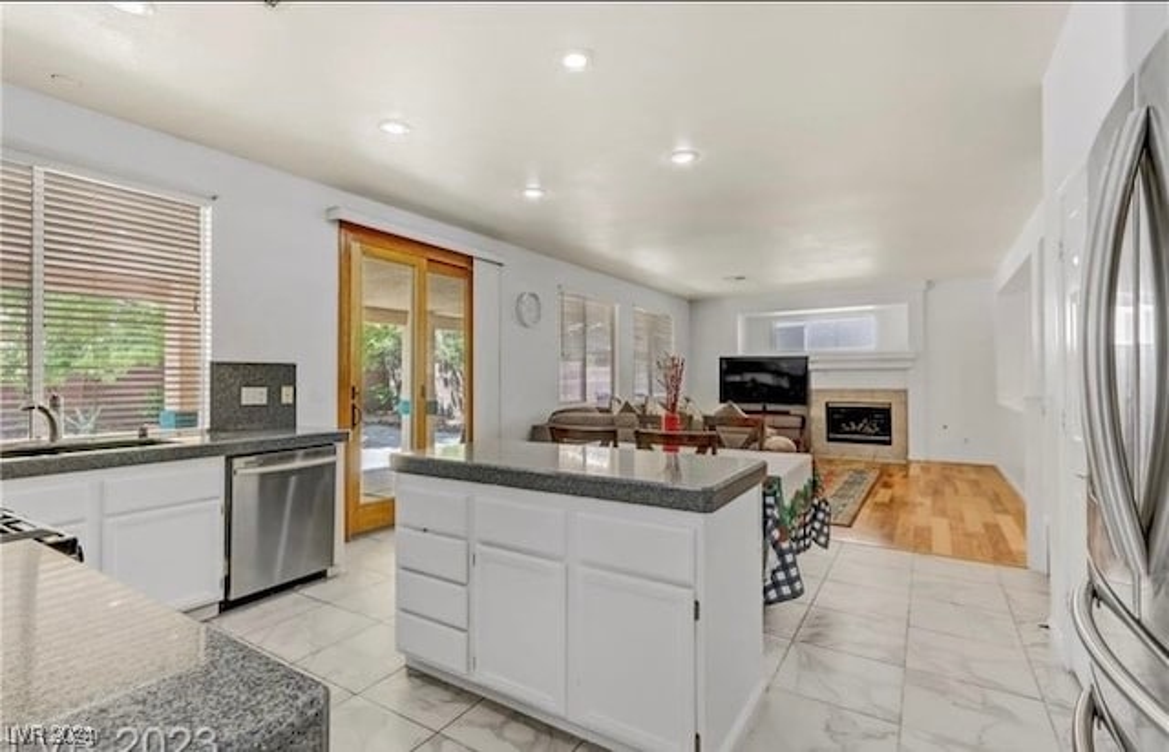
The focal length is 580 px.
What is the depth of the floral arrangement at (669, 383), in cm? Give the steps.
Opposite edges: (671, 354), (671, 413)
Actual size ≈ 33.0 cm
Apparent size = 413 − 354 = 59 px
Distance = focal length × actual size ÷ apparent size = 580 × 33.0 ÷ 59 = 324.4 cm
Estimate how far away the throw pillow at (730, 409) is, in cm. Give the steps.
Opposite edges: (712, 413), (747, 415)
Actual size ≈ 33.9 cm
Apparent size = √((747 − 712)² + (415 − 413)²) = 35 px
Distance = focal length × actual size ÷ apparent size = 580 × 33.9 ÷ 35 = 561.8 cm
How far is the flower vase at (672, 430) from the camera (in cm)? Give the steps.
Opposite edges: (671, 411), (670, 452)
Actual size ≈ 22.6 cm
Apparent size = √((671 − 670)² + (452 − 411)²) = 41 px
Distance = focal length × actual size ÷ apparent size = 580 × 22.6 ÷ 41 = 319.7 cm
